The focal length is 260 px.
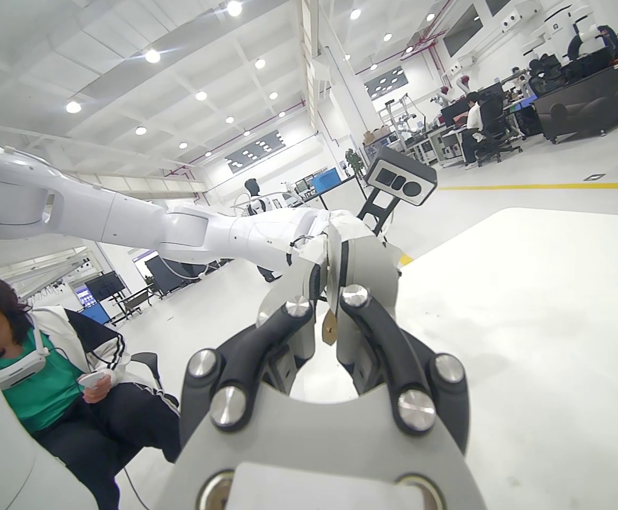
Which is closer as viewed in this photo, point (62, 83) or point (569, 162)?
point (569, 162)

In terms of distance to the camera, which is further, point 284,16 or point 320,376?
point 284,16

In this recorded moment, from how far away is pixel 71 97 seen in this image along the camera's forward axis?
10.078ft

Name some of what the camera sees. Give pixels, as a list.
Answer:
- flat brass-headed key (330, 328)

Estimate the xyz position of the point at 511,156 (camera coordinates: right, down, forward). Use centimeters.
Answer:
(333.1, -160.0, 384.2)

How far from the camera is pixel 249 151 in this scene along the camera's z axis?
6.65m

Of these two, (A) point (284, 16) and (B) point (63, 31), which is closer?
(B) point (63, 31)

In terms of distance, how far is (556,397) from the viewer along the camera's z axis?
0.734ft

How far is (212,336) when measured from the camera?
8.902 ft

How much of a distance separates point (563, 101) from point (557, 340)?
4.25 metres

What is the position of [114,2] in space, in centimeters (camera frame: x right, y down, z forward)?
(-200.6, -257.3, 217.9)

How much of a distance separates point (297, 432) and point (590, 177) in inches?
124.52

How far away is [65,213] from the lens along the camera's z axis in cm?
39.8

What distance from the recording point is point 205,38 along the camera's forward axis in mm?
3099

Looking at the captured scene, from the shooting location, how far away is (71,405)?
2.356 feet

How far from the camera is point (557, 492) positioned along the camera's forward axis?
0.17 m

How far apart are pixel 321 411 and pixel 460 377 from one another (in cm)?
3.8

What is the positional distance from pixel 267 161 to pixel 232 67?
2548 mm
